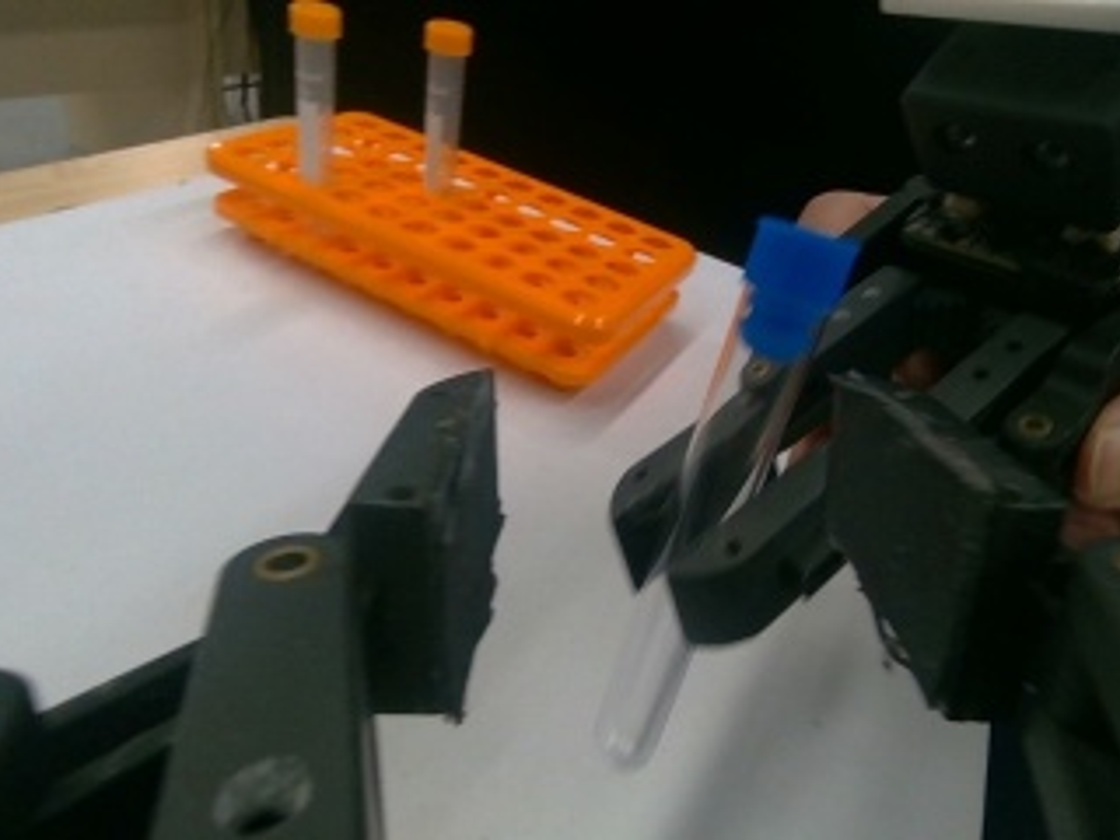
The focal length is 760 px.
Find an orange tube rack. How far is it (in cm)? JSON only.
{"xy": [509, 260], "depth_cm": 36.0}
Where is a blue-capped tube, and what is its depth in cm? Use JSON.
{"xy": [803, 260], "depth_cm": 11.5}
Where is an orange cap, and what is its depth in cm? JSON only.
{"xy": [456, 40], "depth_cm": 35.1}
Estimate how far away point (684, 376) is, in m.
0.40
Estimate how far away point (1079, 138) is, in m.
0.14
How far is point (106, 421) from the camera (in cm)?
28.9
